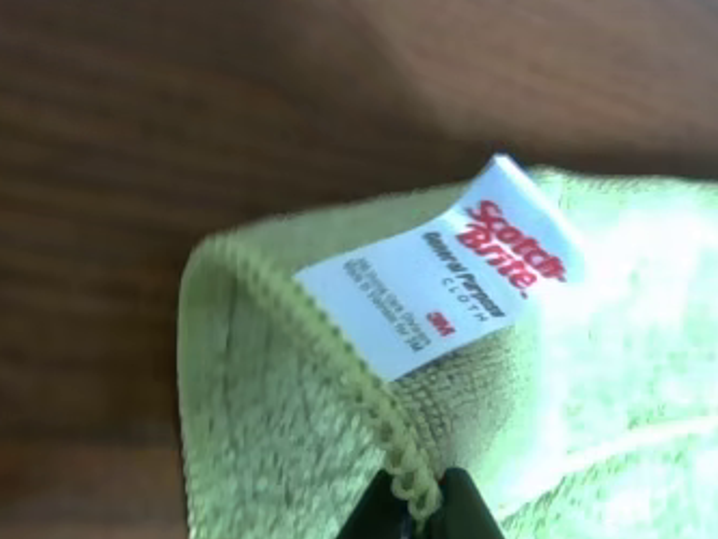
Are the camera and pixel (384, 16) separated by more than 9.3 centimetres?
Yes

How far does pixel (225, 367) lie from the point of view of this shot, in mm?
Roughly 124 millimetres

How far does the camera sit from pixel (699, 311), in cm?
Roughly 18.3 centimetres

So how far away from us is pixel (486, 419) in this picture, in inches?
Roughly 4.3 inches

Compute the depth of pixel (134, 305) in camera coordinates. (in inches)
Roughly 4.8 inches

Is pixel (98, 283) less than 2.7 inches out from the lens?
No

